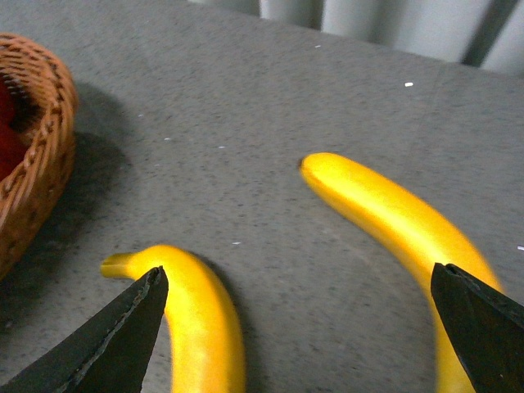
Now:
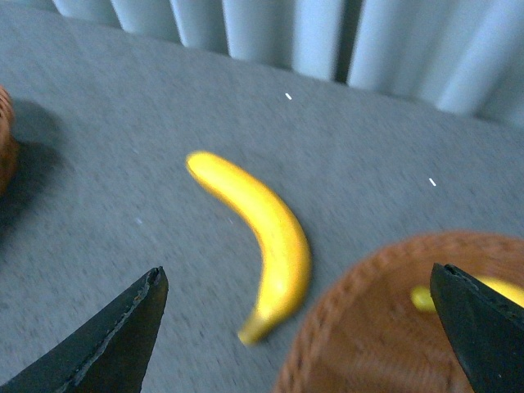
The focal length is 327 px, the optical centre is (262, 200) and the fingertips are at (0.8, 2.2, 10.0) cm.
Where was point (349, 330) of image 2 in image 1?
out of view
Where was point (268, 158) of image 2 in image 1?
[398, 161]
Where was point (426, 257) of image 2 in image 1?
out of view
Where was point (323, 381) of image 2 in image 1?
out of view
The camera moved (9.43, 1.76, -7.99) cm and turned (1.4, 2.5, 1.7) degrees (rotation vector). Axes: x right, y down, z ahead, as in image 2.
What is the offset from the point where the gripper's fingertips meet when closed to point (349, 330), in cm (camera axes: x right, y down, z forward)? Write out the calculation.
Same point in image 1: out of view, so can't triangulate
Estimated depth ≈ 22.9 cm
Right of the camera = (x - centre x) * depth / focal length = (349 - 262) * 22.9 / 327 = 6.1 cm
Down from the camera = (y - centre y) * depth / focal length = (330 - 200) * 22.9 / 327 = 9.1 cm
From the fingertips = (right, down, depth) - fingertips = (6.1, 9.1, 22.9) - (0.8, 2.2, 10.0) = (5.3, 6.9, 12.9) cm
Would closing now pinch that exact spot? no
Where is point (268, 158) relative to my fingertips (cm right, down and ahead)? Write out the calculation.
Same point in image 1: (398, 161)
Lens distortion: small
Corrected for the turn = (398, 161) rotated by (-1.4, -2.5, -1.7) degrees = (380, 166)
Shift in x = 380 - 268 = 112 px
Pixels from centre = 380 - 262 = 118 px
Depth = (focal length * move right - pixels from centre * move ahead) / shift = (327 * 9.43 - 118 * (-7.99)) / 112 = (3083.61 - (-942.82)) / 112 = 4026.43 / 112 = 36.0 cm
Right of the camera = (x - centre x) * depth / focal length = (268 - 262) * 36.0 / 327 = 0.7 cm
Down from the camera = (y - centre y) * depth / focal length = (158 - 200) * 36.0 / 327 = -4.6 cm
From the fingertips = (right, down, depth) - fingertips = (0.7, -4.6, 36.0) - (0.8, 2.2, 10.0) = (-0.1, -6.8, 26.0) cm
Would closing now pinch that exact spot? no
